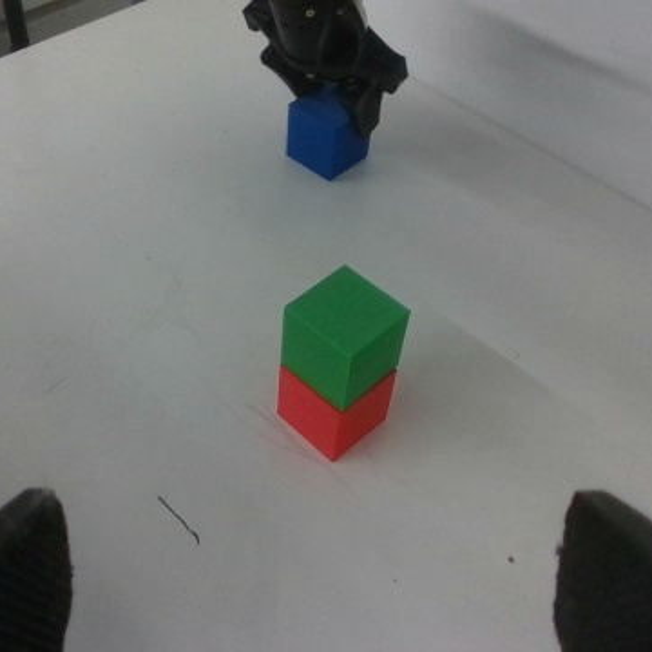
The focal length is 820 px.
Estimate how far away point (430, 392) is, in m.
0.539
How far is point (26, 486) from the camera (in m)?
0.475
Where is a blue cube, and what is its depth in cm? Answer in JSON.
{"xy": [328, 145], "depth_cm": 66.2}
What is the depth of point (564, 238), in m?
0.654
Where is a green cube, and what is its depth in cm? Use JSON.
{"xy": [343, 326], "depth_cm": 44.3}
